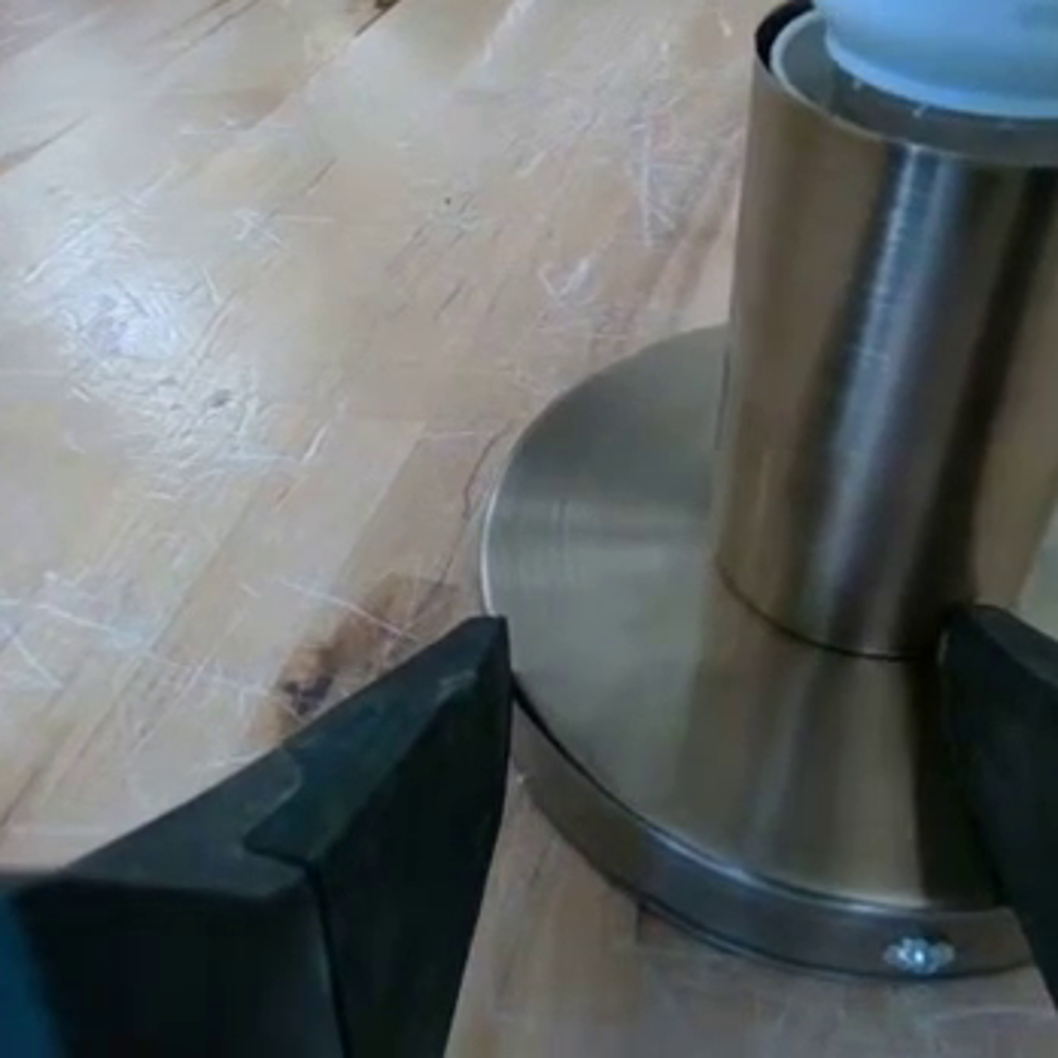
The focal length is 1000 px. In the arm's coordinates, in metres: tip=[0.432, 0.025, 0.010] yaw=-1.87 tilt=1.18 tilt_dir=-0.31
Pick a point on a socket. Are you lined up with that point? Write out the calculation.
Socket: at (965, 387)
Where the gripper would land, going straight down: (731, 682)
Offset right in the picture ≈ 0.017 m
Offset up in the picture ≈ 0.002 m
Picture right, in the arm's axes = (cos(yaw), sin(yaw)) = (cos(-1.87), sin(-1.87)) = (-0.295, -0.956)
Picture up, in the arm's axes = (-sin(yaw), cos(yaw)) = (0.956, -0.295)
Move = offset right × picture right + offset up × picture up = 0.017 × (-0.295, -0.956) + 0.002 × (0.956, -0.295) = (-0.003, -0.017) m
Target = tip + move = (0.432, 0.025) + (-0.003, -0.017) = (0.429, 0.008) m
Distance to move = √((-0.003)² + (-0.017)²) = 0.017 m
Lined up (within 0.02 m)? 0.017 < 0.02, so yes
